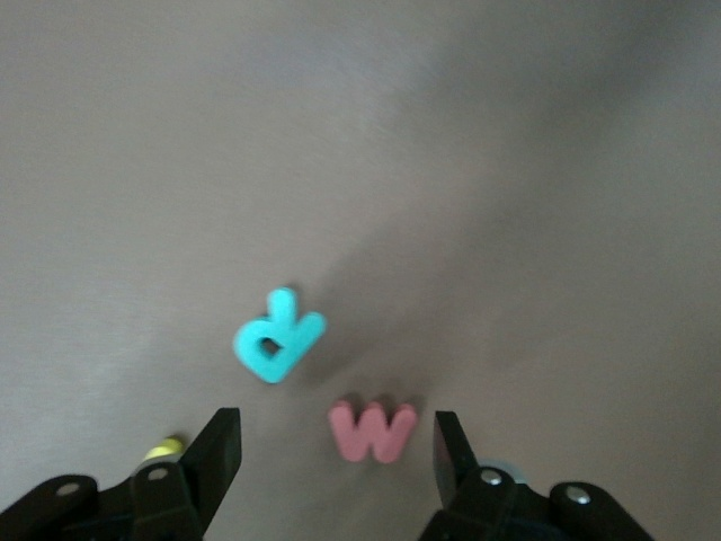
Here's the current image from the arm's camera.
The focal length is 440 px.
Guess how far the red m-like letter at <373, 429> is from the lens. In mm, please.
About 184 mm from the camera.

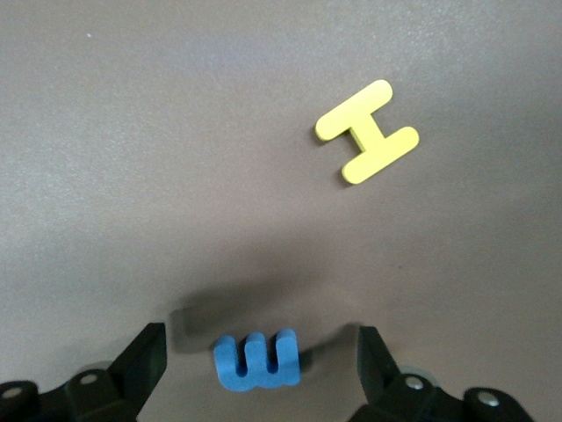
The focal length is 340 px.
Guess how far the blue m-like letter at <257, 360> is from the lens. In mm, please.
About 147 mm from the camera.

